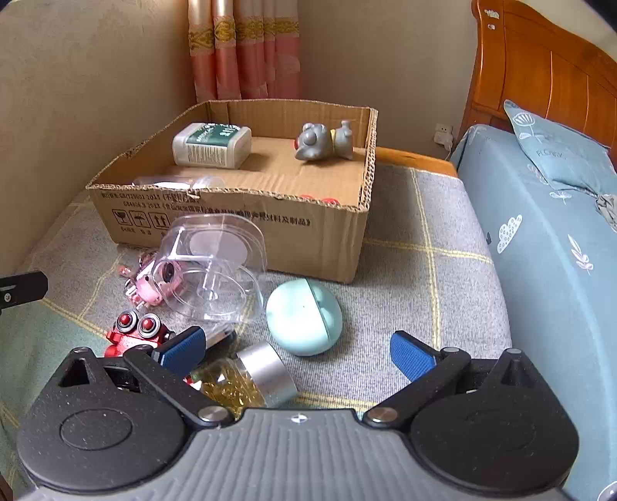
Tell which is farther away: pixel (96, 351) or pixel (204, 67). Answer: Pixel (204, 67).
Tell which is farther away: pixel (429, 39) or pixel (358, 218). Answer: Pixel (429, 39).
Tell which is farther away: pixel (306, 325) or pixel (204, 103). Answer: Pixel (204, 103).
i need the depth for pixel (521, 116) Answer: 72.3 centimeters.
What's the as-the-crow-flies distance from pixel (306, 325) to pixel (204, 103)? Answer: 36.1 centimeters.
